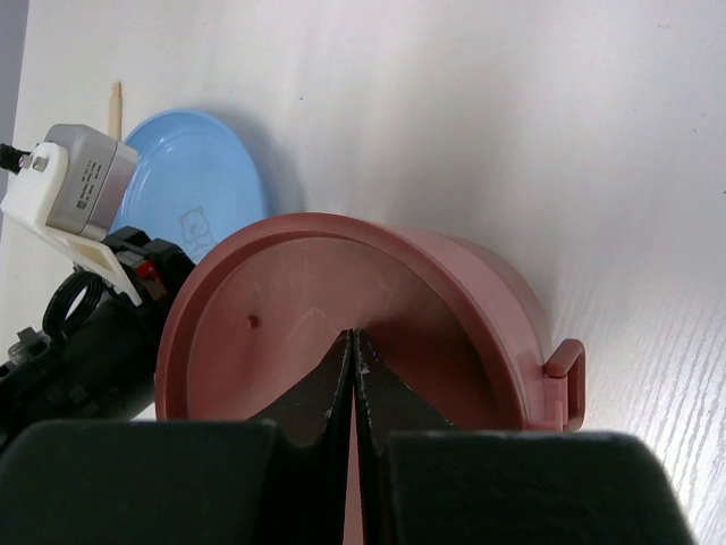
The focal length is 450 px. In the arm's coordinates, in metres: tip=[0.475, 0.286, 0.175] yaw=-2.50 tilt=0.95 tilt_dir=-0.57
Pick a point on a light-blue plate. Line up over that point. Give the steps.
Light-blue plate: pixel (195, 192)
Where the gripper would land: (459, 305)
Error right in the picture: about -0.230 m
Error up in the picture: about 0.090 m
Picture right, in the arm's axes = (cos(yaw), sin(yaw)) = (cos(-2.50), sin(-2.50)) = (-0.801, -0.598)
Picture up, in the arm's axes = (-sin(yaw), cos(yaw)) = (0.598, -0.801)
Move = error right * picture right + error up * picture up = -0.230 * (-0.801, -0.598) + 0.090 * (0.598, -0.801) = (0.238, 0.065) m
Target = tip + move = (0.475, 0.286) + (0.238, 0.065) = (0.713, 0.351) m
Length of the move = sqrt(0.238^2 + 0.065^2) = 0.247 m
Already lined up (within 0.02 m)? 0.247 >= 0.02, so no
